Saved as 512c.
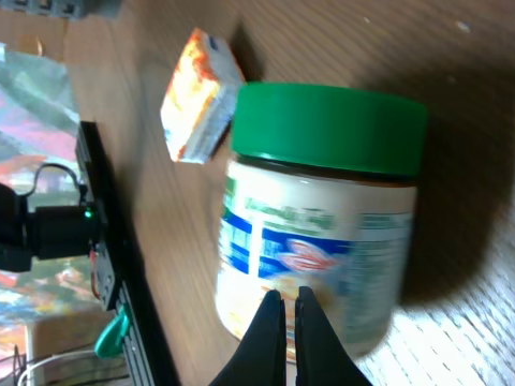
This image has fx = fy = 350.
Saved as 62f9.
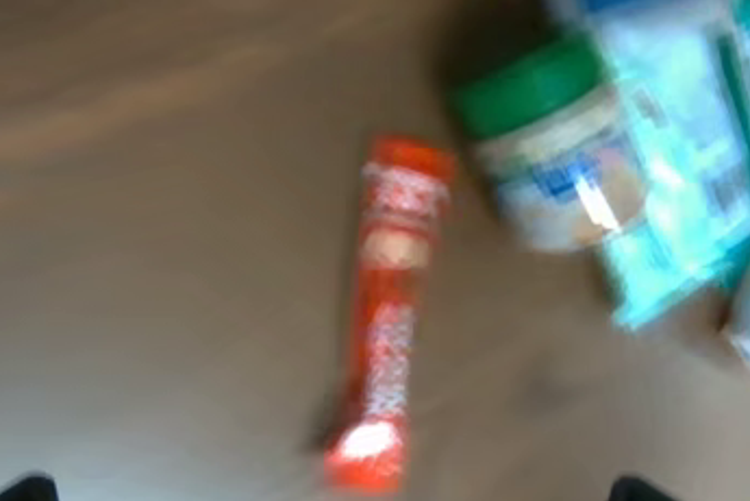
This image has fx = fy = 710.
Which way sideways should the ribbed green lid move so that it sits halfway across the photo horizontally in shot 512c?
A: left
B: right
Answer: A: left
